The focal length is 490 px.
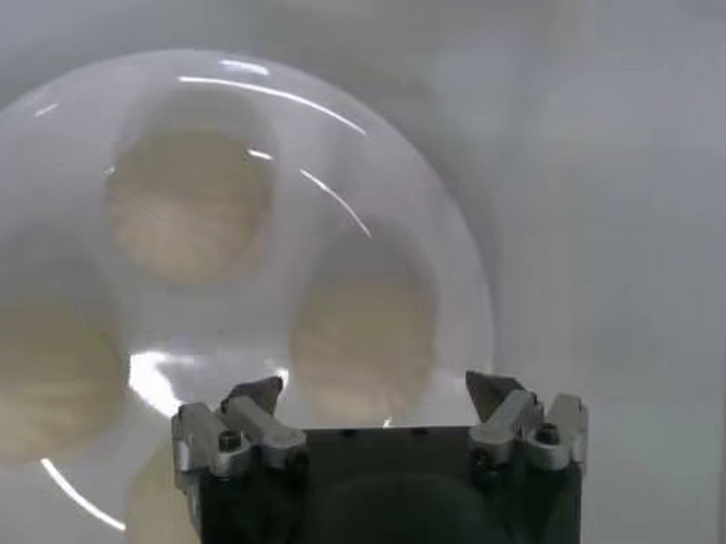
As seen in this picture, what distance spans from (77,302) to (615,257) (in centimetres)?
32.5

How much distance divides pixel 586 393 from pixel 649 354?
0.168ft

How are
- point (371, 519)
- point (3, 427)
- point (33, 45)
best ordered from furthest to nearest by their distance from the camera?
point (33, 45)
point (3, 427)
point (371, 519)

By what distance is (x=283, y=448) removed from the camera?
0.471 ft

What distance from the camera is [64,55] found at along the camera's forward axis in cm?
27.3

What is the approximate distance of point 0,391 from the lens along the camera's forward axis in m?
0.240

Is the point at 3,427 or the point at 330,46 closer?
the point at 3,427

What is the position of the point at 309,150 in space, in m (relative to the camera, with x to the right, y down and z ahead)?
(-0.030, -0.068, 0.272)

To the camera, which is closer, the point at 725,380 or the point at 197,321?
the point at 197,321

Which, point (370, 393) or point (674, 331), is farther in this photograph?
point (674, 331)

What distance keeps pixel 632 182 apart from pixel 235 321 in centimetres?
26.4

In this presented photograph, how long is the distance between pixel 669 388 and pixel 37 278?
0.389m

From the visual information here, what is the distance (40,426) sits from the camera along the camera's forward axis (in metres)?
0.243

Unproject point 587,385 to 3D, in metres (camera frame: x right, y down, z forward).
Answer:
(0.144, 0.072, 0.309)

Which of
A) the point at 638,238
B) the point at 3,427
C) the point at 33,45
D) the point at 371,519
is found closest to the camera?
the point at 371,519

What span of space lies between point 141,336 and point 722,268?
1.214 feet

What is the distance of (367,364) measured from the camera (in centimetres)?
28.7

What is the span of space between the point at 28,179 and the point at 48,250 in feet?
0.125

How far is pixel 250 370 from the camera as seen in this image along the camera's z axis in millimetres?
281

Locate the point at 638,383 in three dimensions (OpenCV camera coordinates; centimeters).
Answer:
(17.9, 7.3, 31.4)

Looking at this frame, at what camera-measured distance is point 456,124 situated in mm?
300

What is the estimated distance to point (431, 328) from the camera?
11.20 inches

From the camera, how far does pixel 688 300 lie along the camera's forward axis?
318mm
